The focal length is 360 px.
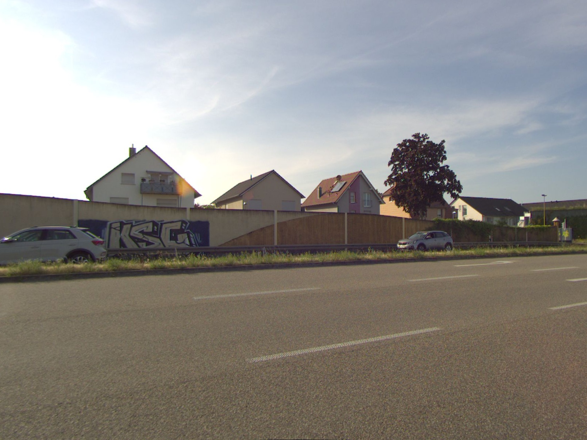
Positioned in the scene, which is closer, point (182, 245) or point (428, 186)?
point (182, 245)

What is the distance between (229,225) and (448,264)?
14.8 metres

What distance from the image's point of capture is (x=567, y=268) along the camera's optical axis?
39.7 ft

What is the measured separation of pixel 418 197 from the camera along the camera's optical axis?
1489 inches

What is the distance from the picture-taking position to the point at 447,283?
9089 mm

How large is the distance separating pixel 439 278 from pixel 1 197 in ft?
68.8

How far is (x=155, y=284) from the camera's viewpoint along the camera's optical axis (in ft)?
28.4

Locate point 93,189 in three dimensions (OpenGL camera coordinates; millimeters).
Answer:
(-21428, 3189, -39282)

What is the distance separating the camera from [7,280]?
9.23 meters

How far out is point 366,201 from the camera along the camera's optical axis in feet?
185

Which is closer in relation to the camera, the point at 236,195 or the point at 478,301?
the point at 478,301

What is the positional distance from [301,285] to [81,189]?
3753cm

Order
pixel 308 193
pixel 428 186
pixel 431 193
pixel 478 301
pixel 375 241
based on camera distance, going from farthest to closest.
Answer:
1. pixel 308 193
2. pixel 428 186
3. pixel 431 193
4. pixel 375 241
5. pixel 478 301

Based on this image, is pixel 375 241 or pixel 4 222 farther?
pixel 375 241

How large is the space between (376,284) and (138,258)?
7.07 m

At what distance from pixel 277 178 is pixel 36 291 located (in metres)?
41.8

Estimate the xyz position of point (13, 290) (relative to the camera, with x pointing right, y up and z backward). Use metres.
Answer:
(-6.03, -1.45, -7.89)

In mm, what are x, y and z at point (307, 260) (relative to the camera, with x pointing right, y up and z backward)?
(543, -1439, -13231)

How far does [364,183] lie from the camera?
5596 cm

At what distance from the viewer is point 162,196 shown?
42353 millimetres

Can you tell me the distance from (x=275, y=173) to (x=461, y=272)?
39241 millimetres

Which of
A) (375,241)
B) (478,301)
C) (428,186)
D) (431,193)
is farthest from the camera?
(428,186)

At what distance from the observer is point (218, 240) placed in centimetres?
2373
